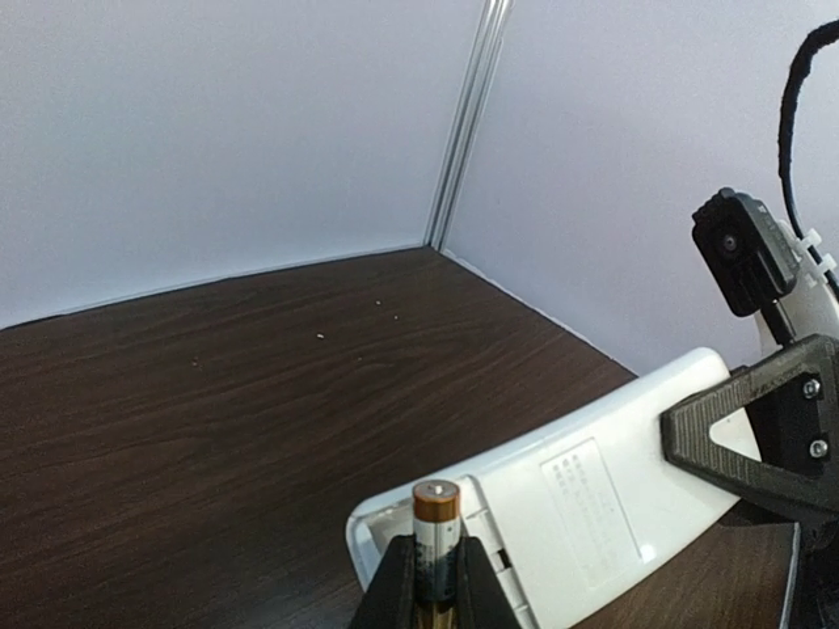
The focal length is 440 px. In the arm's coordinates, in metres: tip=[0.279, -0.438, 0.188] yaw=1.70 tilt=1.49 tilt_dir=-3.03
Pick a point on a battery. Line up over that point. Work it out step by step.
Battery: at (435, 498)
Where the gripper would land: (435, 555)
Offset right in the picture: about -0.005 m
Offset up in the picture: about 0.001 m
Picture right, in the arm's axes = (cos(yaw), sin(yaw)) = (cos(1.70), sin(1.70)) = (-0.129, 0.992)
Picture up, in the arm's axes = (-sin(yaw), cos(yaw)) = (-0.992, -0.129)
Move = offset right * picture right + offset up * picture up = -0.005 * (-0.129, 0.992) + 0.001 * (-0.992, -0.129) = (0.000, -0.005) m
New position = tip + move = (0.279, -0.438) + (0.000, -0.005) = (0.279, -0.443) m
Distance to move = sqrt(0.000^2 + (-0.005)^2) = 0.005 m
Lined up to begin with (within 0.02 m)? 0.005 < 0.02, so yes
